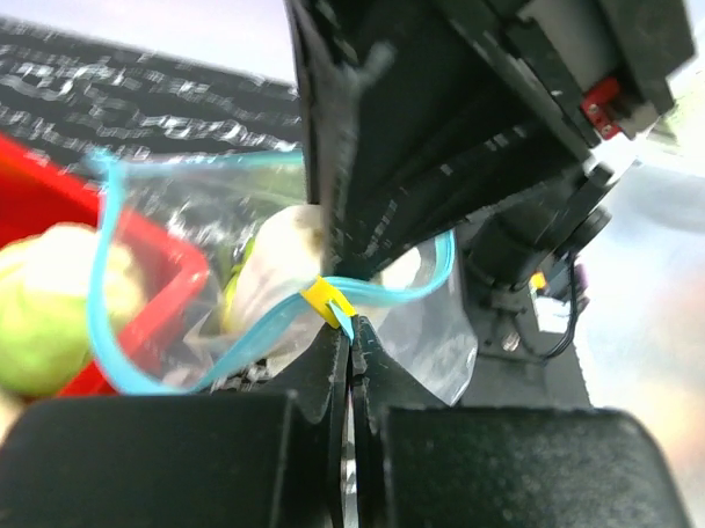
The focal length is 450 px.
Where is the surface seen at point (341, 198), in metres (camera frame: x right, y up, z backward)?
(-0.003, 0.016, -0.111)

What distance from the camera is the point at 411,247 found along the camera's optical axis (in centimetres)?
13.7

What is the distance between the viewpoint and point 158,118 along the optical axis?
1.543 ft

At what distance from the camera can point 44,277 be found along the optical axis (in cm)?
23.7

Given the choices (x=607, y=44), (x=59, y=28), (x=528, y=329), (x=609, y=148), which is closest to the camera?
(x=607, y=44)

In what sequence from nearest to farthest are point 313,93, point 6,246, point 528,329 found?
point 313,93 → point 6,246 → point 528,329

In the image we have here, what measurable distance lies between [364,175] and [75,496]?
0.085 meters

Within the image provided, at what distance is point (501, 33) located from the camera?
7.3 cm

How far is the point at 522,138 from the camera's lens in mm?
106

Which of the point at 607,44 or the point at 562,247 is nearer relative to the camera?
the point at 607,44

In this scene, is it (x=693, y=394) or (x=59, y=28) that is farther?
(x=59, y=28)

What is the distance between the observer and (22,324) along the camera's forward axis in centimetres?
23.2

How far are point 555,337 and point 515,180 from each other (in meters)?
0.334

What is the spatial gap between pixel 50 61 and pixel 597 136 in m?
0.575

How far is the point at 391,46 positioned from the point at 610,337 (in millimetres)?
435

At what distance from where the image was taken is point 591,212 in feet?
1.058

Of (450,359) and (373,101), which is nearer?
(373,101)

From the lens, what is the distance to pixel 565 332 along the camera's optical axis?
375 millimetres

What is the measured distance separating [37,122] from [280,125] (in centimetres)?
23.2

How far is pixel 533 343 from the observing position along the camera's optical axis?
0.392 m

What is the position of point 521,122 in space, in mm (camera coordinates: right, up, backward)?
(37, 31, -99)

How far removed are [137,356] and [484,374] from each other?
0.847 ft

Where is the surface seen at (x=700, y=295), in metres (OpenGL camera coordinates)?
(0.388, -0.036, -0.492)
